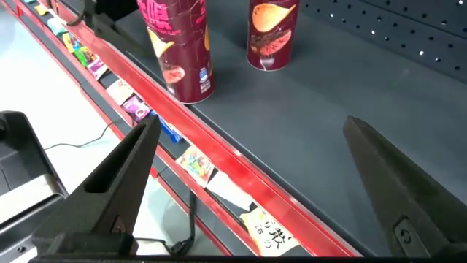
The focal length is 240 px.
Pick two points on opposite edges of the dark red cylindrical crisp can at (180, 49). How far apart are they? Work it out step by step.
True size: about 5.6 cm
Endpoints: (155, 52), (208, 47)
Size in pixels = sqrt((208 - 155)^2 + (52 - 47)^2) = 53 px
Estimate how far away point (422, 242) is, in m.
0.068
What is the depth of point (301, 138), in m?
0.282
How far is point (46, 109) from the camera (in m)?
1.485
